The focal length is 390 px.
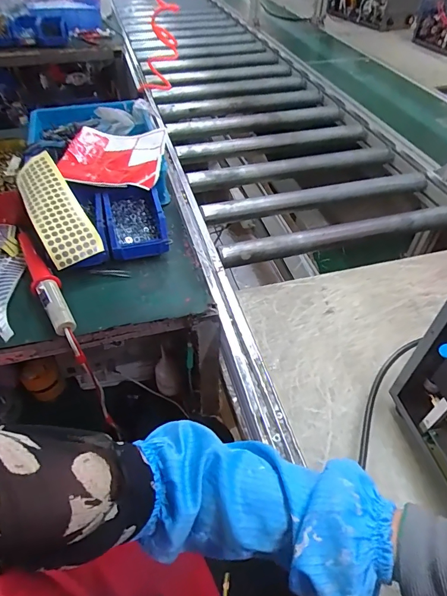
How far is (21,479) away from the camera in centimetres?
24.5

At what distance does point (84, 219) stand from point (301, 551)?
596mm

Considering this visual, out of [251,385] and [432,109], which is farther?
[432,109]

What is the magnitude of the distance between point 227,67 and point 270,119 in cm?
62.5

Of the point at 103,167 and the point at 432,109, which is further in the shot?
the point at 432,109

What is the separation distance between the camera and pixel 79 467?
0.911 ft

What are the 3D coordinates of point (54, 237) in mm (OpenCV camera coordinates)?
(-284, -102, 654)

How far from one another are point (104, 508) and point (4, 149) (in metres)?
0.914

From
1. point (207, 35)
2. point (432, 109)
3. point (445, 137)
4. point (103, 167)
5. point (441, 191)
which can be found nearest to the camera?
point (103, 167)

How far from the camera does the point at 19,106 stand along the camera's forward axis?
194.4 cm

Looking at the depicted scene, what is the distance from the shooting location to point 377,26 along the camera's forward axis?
2.081 metres

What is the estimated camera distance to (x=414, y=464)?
489mm

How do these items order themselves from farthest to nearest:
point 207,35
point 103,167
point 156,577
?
point 207,35
point 103,167
point 156,577

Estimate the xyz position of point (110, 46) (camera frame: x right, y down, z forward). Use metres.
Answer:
(-0.510, -1.132, 1.754)

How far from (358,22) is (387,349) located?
7.380 feet

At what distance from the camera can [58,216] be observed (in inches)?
26.59

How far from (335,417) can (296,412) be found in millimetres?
53

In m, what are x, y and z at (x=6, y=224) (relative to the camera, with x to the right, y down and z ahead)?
(-0.432, -0.146, 0.777)

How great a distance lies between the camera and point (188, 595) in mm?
531

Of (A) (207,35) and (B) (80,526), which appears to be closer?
(B) (80,526)

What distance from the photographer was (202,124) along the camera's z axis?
49.53 inches

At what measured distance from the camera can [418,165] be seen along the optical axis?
1155 millimetres

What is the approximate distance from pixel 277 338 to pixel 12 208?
56.5cm
